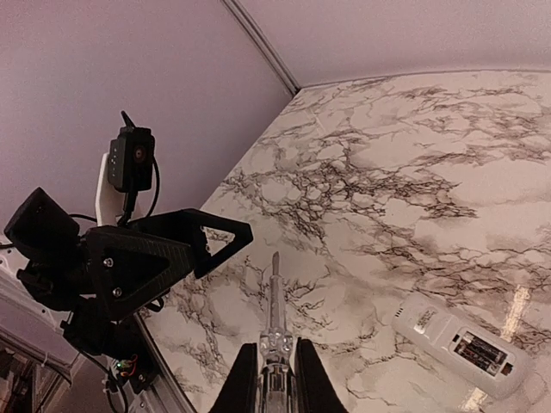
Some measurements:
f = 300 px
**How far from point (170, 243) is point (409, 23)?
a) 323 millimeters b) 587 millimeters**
b) 587 millimeters

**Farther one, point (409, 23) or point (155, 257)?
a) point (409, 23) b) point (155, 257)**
a) point (409, 23)

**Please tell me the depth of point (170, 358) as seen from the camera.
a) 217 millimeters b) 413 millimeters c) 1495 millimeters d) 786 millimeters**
b) 413 millimeters

